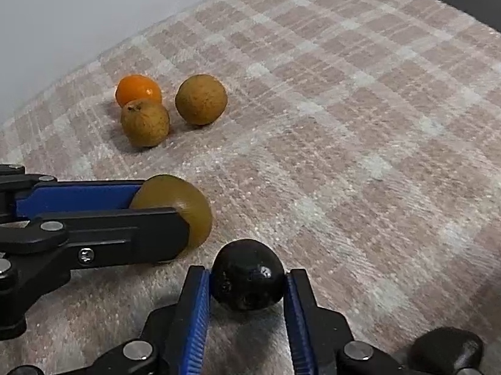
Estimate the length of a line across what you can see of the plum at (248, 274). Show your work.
Actual size: about 2.4 cm
Edge pixels: (248, 239), (248, 311)
Apparent size = 311 - 239 = 72 px
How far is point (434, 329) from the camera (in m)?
0.105
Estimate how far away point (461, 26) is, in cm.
21.0
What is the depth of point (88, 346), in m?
0.131
